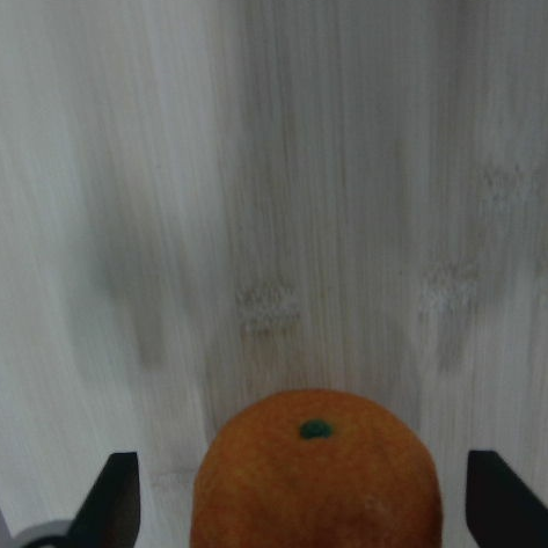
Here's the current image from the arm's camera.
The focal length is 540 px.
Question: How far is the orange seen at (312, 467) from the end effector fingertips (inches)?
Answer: ~1.1 in

